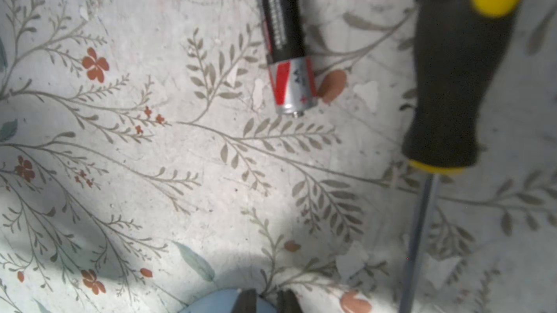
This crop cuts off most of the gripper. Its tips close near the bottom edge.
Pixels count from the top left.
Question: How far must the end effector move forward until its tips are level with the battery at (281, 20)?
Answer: About 2 centimetres along the axis.

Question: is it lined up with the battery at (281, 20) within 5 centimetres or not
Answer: No.

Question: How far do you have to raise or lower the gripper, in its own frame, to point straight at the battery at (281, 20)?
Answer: Move the gripper 9 centimetres up.

